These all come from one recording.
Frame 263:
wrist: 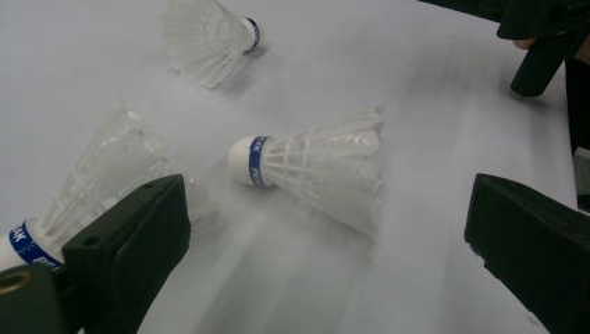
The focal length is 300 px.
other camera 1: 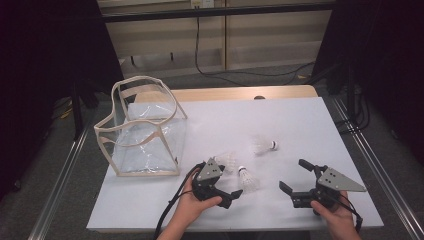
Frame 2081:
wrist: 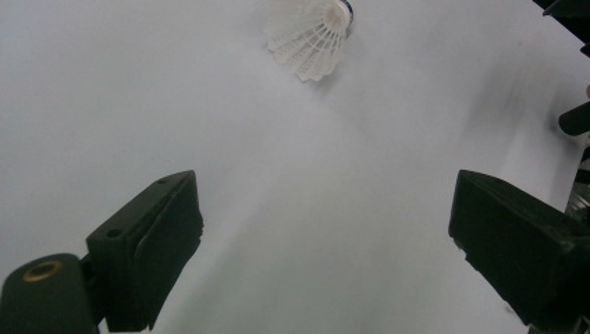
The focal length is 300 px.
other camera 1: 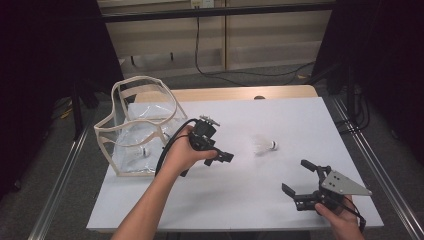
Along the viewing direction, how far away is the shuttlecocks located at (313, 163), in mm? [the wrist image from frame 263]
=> 133
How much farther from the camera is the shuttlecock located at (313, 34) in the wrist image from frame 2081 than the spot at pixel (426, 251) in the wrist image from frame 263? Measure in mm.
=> 103
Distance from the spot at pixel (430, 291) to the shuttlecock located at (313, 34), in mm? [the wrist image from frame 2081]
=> 219
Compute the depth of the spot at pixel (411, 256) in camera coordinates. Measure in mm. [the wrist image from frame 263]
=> 149
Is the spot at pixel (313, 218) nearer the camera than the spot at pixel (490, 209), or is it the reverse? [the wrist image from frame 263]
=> spot at pixel (490, 209)
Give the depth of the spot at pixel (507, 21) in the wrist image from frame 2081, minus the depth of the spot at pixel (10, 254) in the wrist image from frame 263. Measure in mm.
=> 223
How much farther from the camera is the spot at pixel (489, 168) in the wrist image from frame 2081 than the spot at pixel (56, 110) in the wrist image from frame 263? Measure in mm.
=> 62
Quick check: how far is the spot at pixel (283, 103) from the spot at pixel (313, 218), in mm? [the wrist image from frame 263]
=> 97
